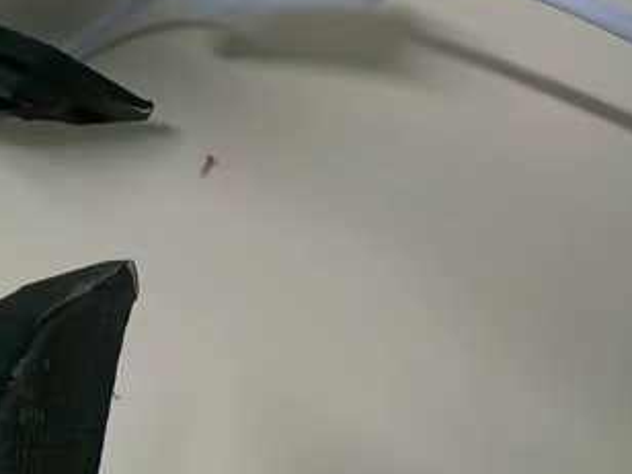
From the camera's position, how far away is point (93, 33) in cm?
24.2

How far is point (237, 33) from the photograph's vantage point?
0.236 m

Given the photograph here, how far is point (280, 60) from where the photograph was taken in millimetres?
230

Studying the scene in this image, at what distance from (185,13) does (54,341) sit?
185mm

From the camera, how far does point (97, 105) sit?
0.211 meters

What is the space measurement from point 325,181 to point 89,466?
0.429 feet

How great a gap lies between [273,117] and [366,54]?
33 millimetres

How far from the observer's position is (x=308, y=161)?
212 mm

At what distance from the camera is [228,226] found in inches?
8.07

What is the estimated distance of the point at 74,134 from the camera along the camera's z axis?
225 millimetres

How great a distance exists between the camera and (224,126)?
8.70 inches

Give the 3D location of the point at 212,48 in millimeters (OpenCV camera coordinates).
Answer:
(-30, -55, 235)

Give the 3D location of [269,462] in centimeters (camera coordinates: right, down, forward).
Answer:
(-0.9, 4.4, 16.1)

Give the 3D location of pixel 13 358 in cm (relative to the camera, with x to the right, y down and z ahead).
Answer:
(-2.6, 1.0, 7.1)

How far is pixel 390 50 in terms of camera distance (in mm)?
226

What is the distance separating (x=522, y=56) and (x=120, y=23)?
0.119 meters
